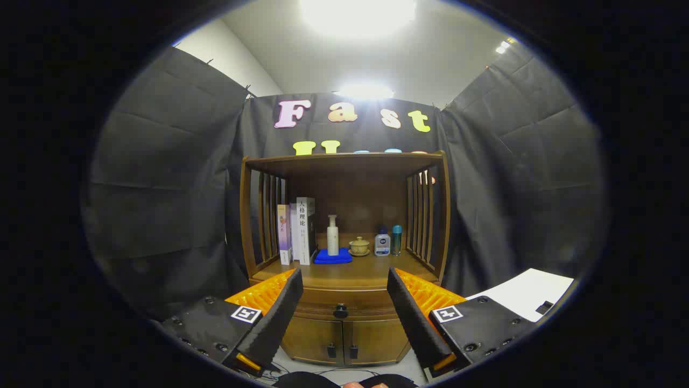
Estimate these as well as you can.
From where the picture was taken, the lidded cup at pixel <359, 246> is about 675 mm away.
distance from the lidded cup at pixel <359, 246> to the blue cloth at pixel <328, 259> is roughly 142 mm
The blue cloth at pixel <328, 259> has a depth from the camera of 603 mm.
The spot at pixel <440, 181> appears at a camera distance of 431 mm.
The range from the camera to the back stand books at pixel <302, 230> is 580 mm.
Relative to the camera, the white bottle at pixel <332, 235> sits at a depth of 670 mm.
